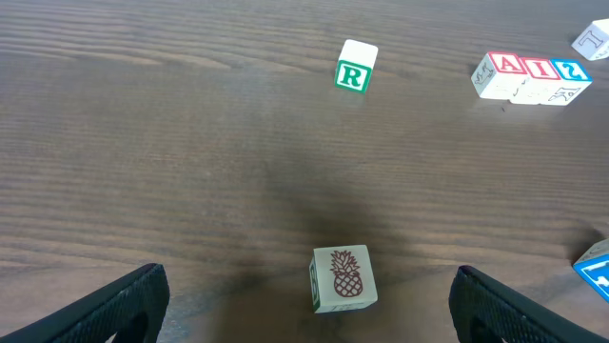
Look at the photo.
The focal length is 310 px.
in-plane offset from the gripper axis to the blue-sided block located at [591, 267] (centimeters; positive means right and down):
18.3, 6.9
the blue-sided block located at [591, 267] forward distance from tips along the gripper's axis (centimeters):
7.9
